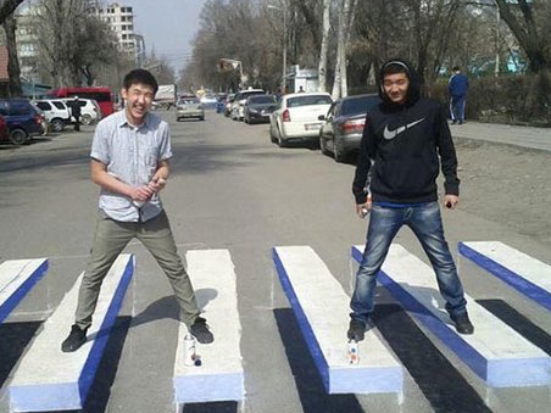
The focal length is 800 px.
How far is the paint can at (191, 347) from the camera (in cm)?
509.2
